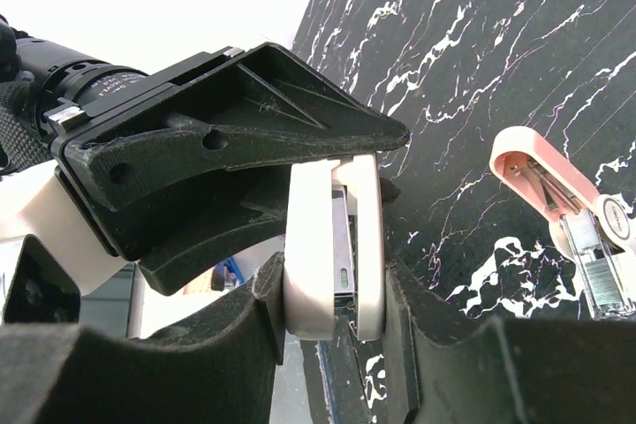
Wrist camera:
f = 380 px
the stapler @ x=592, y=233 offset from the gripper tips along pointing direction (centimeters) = 2.7
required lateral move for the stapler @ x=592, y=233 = right
